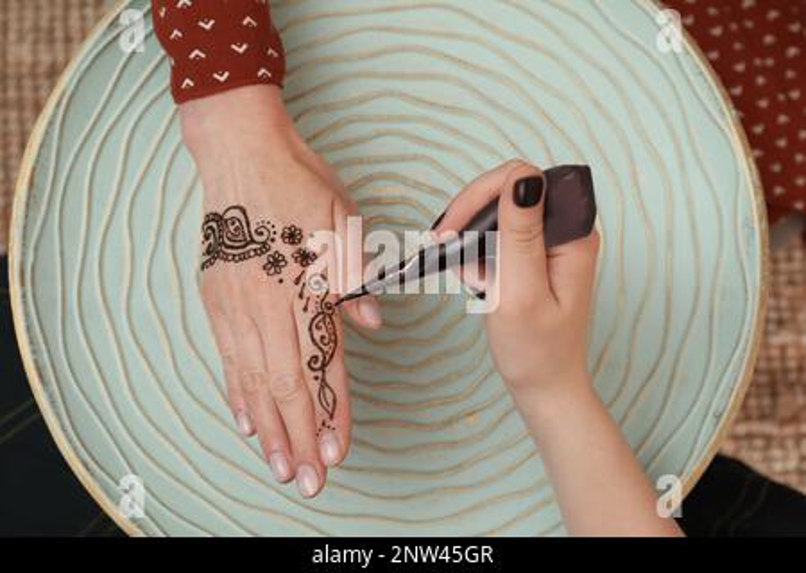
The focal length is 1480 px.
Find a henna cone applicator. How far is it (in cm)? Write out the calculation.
Location: (457, 251)
Opposite edges: (337, 303), (593, 192)
Size in pixels = √((593 − 337)² + (303 − 192)²) = 279 px
Real size ≈ 12.5 cm
Distance from the camera = focal length × real size / size in pixels = 1480 × 12.5 / 279 = 66.3 cm
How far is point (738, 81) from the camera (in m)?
0.890
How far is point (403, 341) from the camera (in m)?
0.775
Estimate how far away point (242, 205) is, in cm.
77.3
